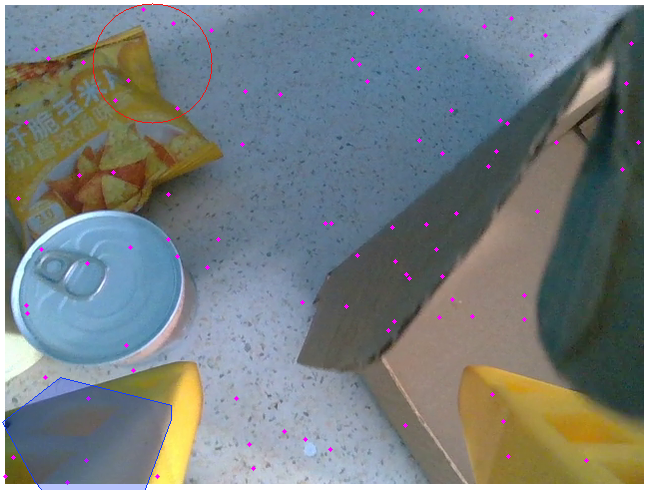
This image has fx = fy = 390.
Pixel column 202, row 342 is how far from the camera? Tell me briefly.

Looks like 24.0 cm.

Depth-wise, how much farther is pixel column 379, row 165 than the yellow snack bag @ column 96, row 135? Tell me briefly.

It's 6.5 cm farther away.

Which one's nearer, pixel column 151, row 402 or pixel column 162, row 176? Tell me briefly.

That's pixel column 151, row 402.

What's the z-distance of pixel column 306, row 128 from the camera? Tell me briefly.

The depth is 30.2 cm.

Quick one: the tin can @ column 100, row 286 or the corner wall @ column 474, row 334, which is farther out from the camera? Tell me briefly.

The corner wall is the farther one.

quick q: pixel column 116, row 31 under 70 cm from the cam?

Yes

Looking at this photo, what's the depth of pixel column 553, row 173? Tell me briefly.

About 31.6 cm.

